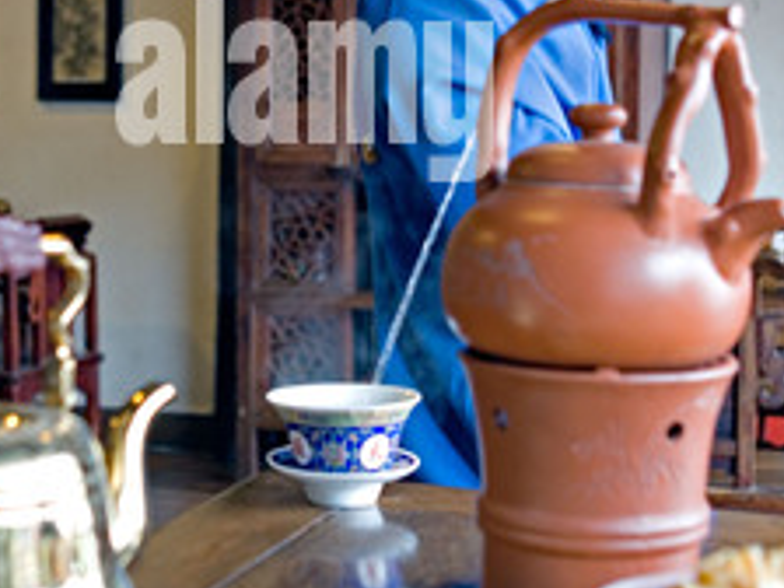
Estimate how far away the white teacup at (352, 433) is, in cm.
144.0
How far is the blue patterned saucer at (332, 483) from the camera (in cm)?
144.3
